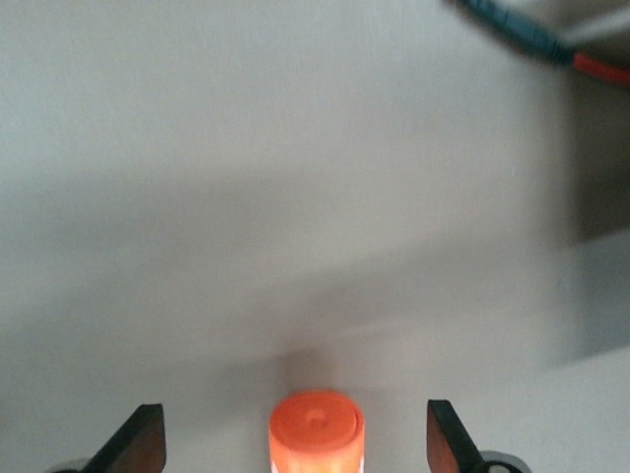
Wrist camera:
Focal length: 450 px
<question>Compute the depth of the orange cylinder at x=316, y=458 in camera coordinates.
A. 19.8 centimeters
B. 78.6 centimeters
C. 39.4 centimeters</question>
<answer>A</answer>
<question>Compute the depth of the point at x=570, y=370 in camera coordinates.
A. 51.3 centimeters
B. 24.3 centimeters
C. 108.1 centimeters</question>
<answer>B</answer>
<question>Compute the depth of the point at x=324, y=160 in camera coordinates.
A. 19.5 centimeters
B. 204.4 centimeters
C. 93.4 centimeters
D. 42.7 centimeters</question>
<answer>A</answer>
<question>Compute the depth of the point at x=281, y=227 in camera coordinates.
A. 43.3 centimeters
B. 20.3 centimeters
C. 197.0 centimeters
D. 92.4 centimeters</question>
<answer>B</answer>
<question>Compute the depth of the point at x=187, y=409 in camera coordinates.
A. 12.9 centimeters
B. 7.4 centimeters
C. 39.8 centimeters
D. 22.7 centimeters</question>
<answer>D</answer>
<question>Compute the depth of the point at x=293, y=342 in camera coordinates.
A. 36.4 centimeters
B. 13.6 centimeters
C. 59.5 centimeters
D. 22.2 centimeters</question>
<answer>D</answer>
